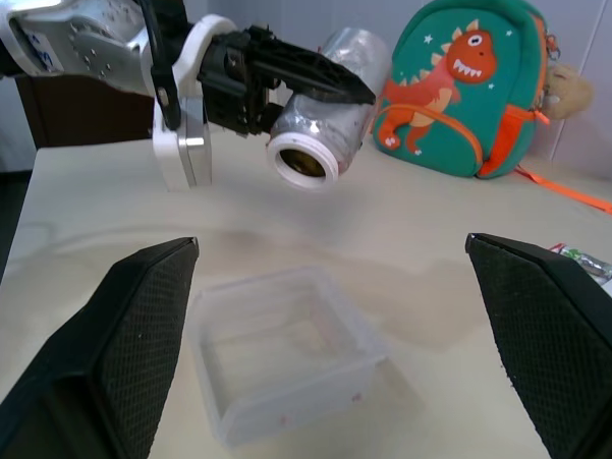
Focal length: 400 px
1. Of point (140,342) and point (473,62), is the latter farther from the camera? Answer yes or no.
yes
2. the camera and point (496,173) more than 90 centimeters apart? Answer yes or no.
no
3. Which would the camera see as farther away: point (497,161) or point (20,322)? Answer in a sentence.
Of point (497,161) and point (20,322), the camera is farther from point (497,161).
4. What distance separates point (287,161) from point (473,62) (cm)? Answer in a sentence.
A straight line from point (287,161) to point (473,62) would be 45.2 centimeters long.
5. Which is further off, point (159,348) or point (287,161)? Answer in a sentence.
Of the pair point (159,348) and point (287,161), the one farther out is point (287,161).
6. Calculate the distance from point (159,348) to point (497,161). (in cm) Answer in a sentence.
The actual distance between point (159,348) and point (497,161) is close to 59.3 centimeters.
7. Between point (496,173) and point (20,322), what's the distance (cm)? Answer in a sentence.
A straight line from point (496,173) to point (20,322) would be 59.3 centimeters long.
